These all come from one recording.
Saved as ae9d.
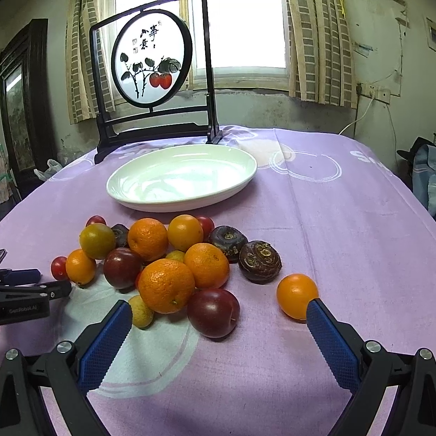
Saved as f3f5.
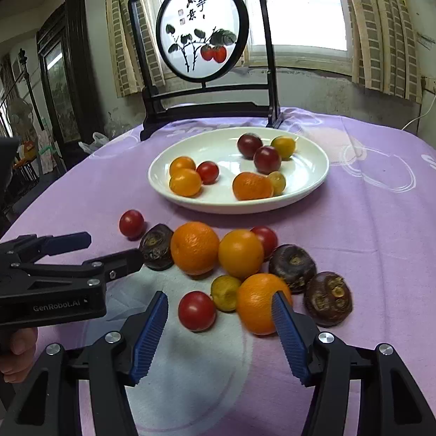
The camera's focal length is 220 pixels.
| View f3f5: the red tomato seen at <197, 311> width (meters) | 0.03 |
